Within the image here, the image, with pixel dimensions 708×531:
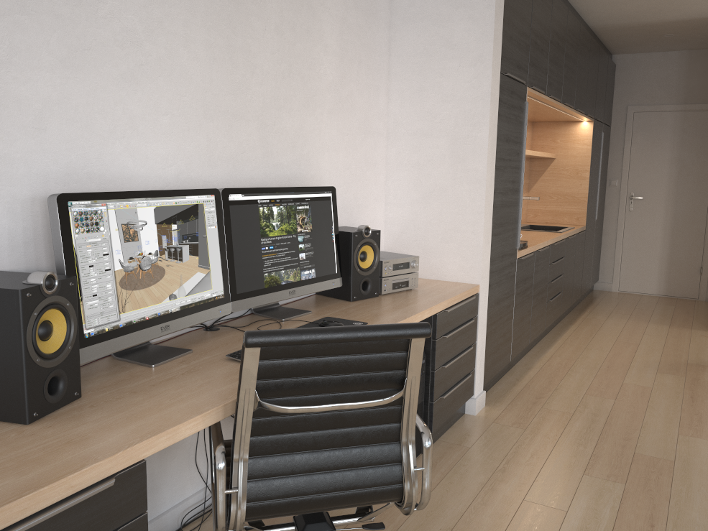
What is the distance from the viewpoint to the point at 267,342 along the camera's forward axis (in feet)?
4.77

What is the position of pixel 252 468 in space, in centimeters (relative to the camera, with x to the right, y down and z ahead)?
(-26, 52, 164)

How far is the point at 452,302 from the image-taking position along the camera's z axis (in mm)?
3142

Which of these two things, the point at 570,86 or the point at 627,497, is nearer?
the point at 627,497

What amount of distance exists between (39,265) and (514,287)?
9.96ft

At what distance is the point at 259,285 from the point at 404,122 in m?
1.57

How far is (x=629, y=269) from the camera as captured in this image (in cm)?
738

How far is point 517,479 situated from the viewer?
2.86 m

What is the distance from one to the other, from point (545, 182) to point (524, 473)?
421cm

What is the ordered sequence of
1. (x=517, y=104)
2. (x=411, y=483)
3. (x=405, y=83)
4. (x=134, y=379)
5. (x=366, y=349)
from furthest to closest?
(x=517, y=104) > (x=405, y=83) > (x=134, y=379) > (x=411, y=483) > (x=366, y=349)

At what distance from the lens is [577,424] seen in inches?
138

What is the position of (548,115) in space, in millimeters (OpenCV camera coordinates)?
(1745, -1346, 5706)

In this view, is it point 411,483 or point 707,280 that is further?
point 707,280

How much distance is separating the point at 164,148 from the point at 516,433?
2.30 metres

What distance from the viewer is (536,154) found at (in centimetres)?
573

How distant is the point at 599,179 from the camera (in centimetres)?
686

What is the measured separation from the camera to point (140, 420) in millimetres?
1549

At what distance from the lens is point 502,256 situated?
3833 millimetres

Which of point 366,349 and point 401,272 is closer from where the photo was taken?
point 366,349

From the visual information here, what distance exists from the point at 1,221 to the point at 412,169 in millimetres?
2332

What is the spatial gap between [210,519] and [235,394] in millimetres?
1011

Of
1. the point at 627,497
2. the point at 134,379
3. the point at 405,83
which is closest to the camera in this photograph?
the point at 134,379

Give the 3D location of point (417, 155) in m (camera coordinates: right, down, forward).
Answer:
(0.36, -0.62, 3.59)
